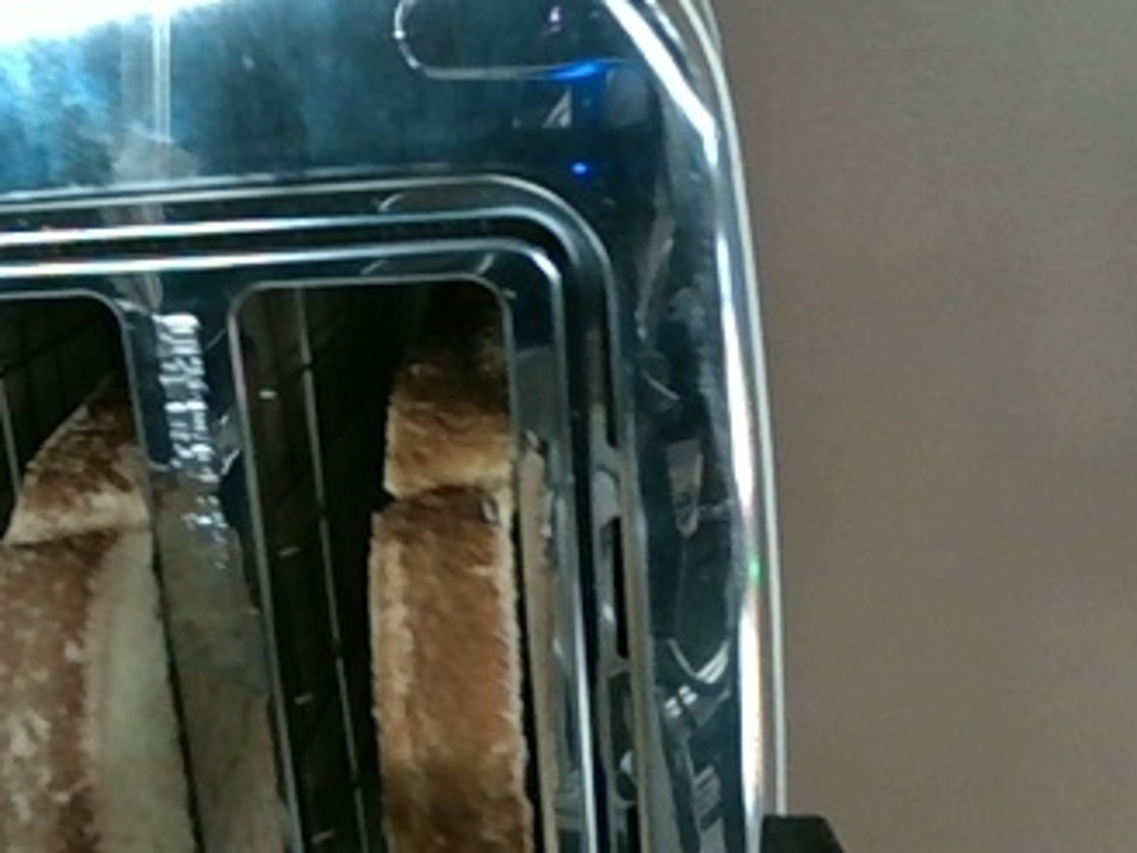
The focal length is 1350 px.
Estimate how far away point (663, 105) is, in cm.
16.3
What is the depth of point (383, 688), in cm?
16.2
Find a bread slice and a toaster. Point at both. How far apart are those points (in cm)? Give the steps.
Bread slice: at (441, 546), depth ≈ 16.4 cm
Toaster: at (157, 119), depth ≈ 17.0 cm
Gap across the image ≈ 6.4 cm
Depth gap = 17.0 - 16.4 = 0.6 cm
Straight-line distance = sqrt(gap across the image^2 + depth gap^2) = sqrt(6.4^2 + 0.6^2) = 6.4 cm
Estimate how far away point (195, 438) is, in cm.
18.5
